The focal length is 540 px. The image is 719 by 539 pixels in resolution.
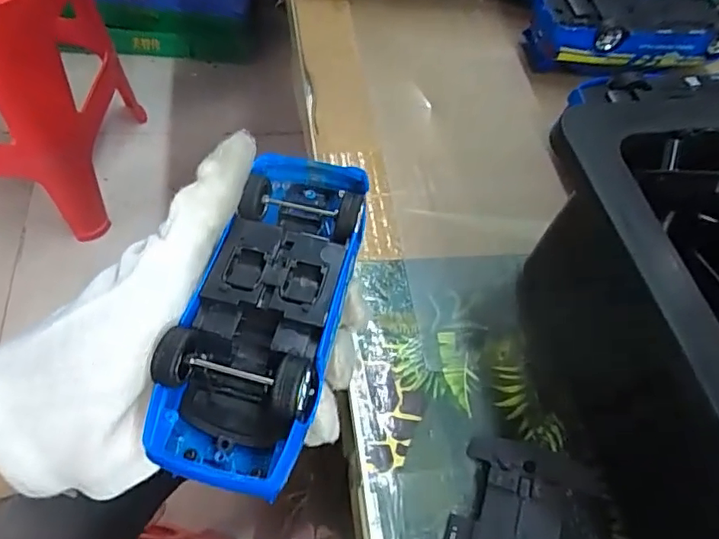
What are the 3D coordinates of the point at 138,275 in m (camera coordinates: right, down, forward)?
(-0.076, 0.002, 0.181)

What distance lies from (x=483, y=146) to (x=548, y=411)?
149 millimetres

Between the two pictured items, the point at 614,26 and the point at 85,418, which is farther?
the point at 614,26

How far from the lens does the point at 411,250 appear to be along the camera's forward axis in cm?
27.9

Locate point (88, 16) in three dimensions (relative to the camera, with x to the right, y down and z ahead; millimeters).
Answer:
(-519, -486, 959)

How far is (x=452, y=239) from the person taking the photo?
0.938ft

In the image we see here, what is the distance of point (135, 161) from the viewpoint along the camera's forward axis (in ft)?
3.700

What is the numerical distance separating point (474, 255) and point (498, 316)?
0.110 ft

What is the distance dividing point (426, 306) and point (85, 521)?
0.328 meters

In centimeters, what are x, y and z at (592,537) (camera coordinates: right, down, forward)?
(9.0, 10.4, 23.2)

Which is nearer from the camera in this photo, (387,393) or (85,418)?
(85,418)

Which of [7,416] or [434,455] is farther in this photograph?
[434,455]

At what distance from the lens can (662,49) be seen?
348 mm

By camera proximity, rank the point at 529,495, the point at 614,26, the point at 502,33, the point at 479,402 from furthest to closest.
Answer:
the point at 502,33 > the point at 614,26 > the point at 479,402 > the point at 529,495

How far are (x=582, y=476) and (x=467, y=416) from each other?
0.047 metres

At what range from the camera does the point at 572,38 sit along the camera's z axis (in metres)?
0.335

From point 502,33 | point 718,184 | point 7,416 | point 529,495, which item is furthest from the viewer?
point 502,33

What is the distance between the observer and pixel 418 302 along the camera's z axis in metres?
0.264

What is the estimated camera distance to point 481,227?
29.3cm

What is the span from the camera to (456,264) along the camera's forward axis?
10.97 inches

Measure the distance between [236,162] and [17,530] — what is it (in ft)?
1.174

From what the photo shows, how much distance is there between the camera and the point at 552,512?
0.704 feet

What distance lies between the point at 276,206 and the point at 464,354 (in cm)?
11.0
